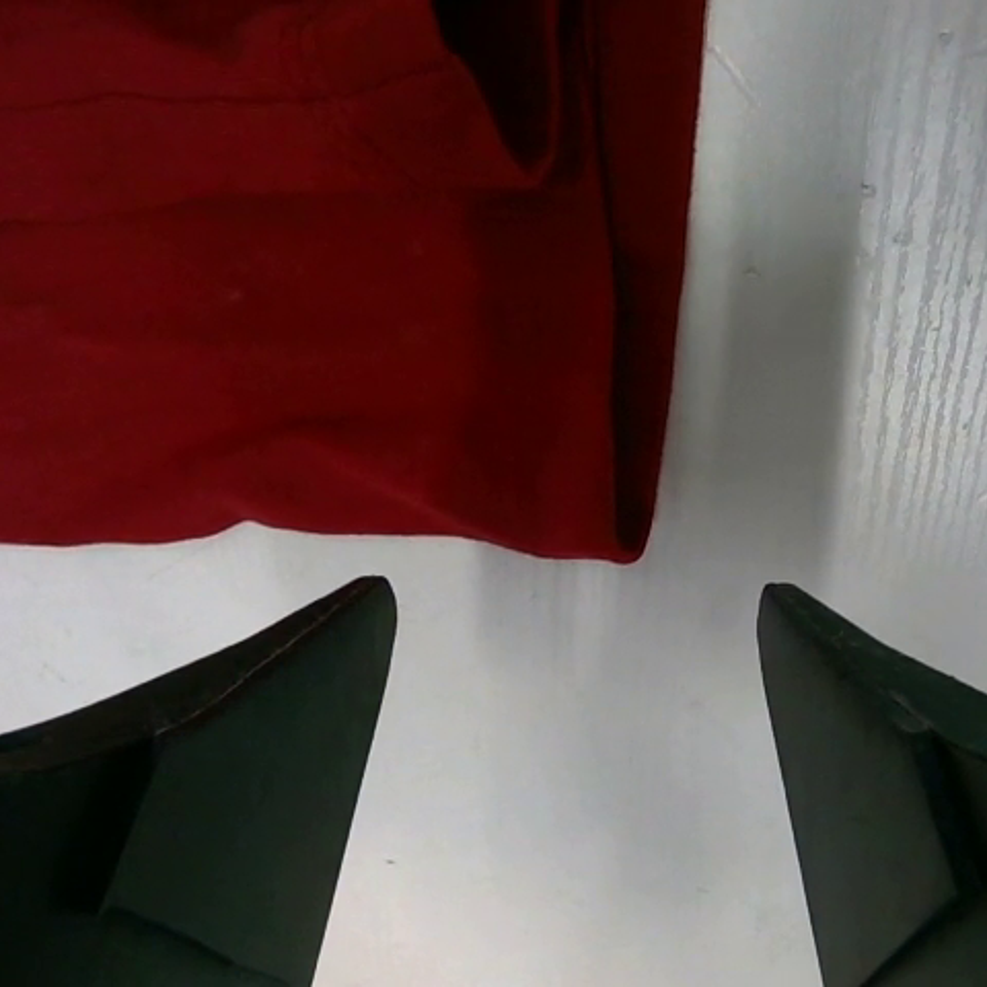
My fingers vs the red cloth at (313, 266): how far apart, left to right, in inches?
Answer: left by 2.0
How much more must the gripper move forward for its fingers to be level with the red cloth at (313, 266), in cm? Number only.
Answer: 5.3
